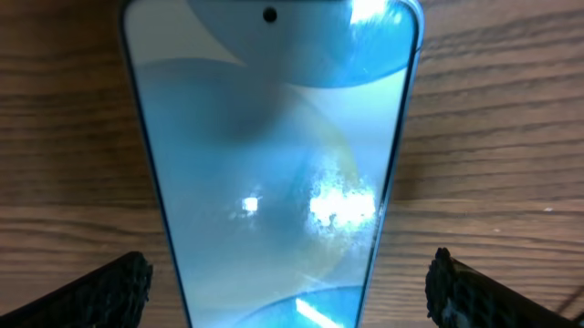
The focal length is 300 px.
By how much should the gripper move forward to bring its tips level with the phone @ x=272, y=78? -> 0.9 centimetres
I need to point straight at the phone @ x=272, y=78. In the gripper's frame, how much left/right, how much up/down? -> Left: 0.4 centimetres and up: 5.8 centimetres
